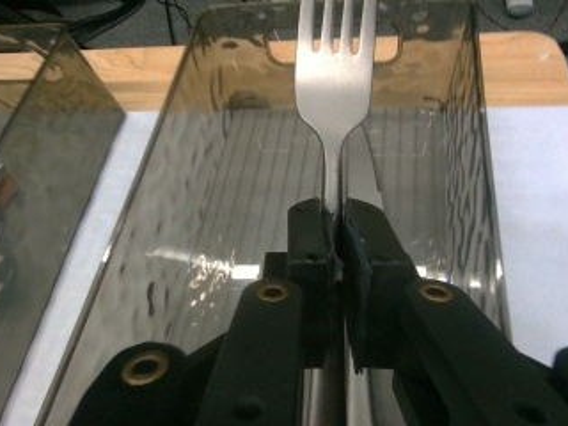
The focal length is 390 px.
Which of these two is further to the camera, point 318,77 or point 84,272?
point 84,272

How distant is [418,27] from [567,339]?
0.183m

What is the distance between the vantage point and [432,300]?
6.8cm

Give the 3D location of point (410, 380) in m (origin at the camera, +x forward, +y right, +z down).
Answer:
(0.069, 0.023, 0.030)

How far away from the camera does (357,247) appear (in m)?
0.084

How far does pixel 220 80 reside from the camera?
26.0 centimetres

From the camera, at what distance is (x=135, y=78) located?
0.351m

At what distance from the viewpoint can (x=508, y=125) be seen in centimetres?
24.6

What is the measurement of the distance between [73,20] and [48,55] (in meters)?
1.524

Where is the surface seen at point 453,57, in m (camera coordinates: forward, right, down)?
(0.225, 0.101, -0.092)

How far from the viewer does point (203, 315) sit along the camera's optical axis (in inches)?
8.60

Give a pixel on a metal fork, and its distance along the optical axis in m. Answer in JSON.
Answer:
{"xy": [336, 80], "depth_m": 0.098}

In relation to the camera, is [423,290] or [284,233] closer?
[423,290]

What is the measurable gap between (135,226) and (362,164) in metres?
0.141

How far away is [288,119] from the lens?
27.5 centimetres

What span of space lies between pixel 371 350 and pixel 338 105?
59 millimetres

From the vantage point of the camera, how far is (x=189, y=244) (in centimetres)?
23.1

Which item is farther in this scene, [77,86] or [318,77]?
[77,86]
